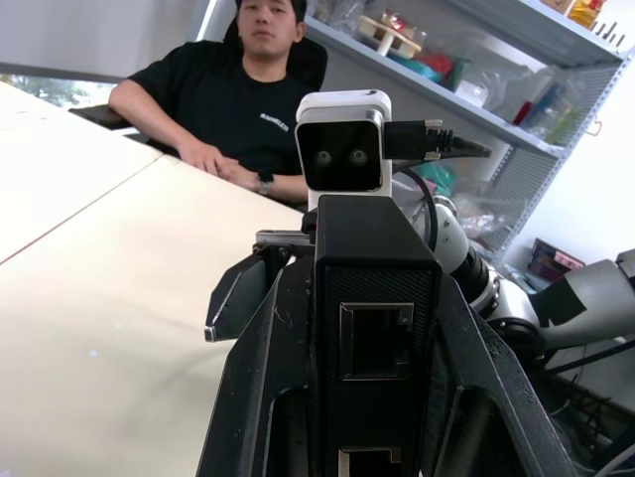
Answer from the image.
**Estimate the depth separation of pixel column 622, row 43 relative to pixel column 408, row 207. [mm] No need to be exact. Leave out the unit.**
992

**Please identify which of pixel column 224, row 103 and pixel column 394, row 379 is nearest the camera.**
pixel column 394, row 379

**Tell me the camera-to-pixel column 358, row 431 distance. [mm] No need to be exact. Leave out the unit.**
72

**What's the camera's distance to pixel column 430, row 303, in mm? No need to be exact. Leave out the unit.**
68

